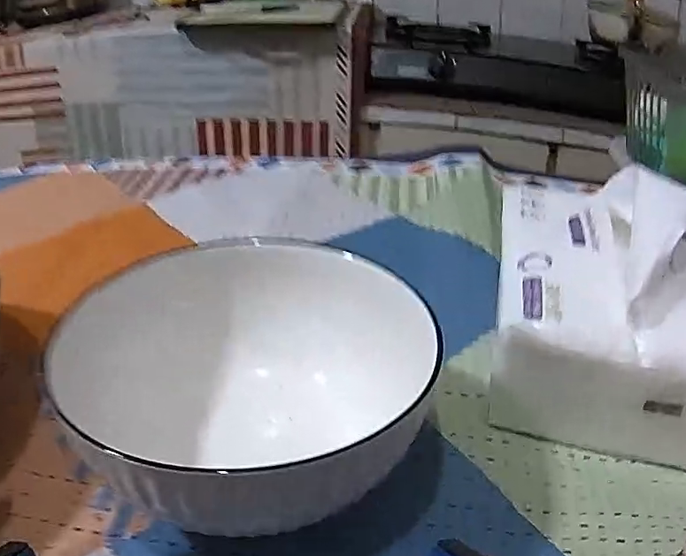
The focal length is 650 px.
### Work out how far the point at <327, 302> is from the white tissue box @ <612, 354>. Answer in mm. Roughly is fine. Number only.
102

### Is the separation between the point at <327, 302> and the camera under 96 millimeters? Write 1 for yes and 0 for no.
0

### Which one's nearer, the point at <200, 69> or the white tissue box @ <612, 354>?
white tissue box @ <612, 354>

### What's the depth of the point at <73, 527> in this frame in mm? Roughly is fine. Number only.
195

